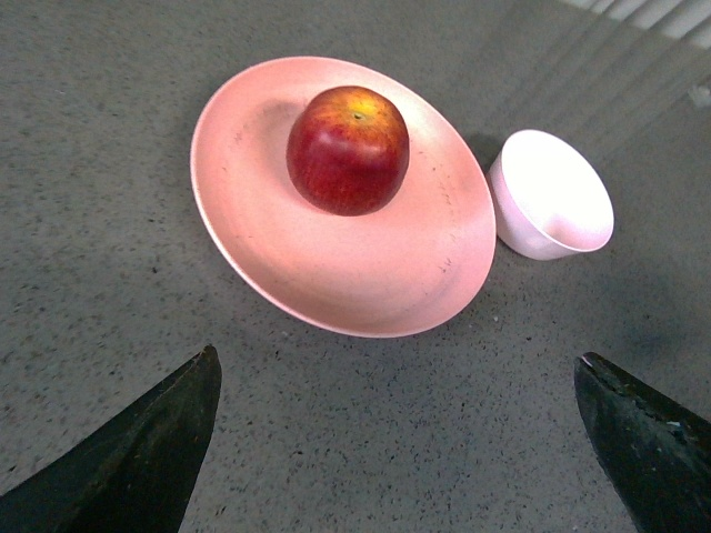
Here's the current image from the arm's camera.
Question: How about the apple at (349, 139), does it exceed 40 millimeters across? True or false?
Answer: true

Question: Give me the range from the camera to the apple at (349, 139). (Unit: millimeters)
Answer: I'd say 260 millimeters.

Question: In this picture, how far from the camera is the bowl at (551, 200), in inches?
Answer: The depth is 16.2 inches.

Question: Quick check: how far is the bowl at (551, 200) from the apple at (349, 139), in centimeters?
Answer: ~24.0 centimeters

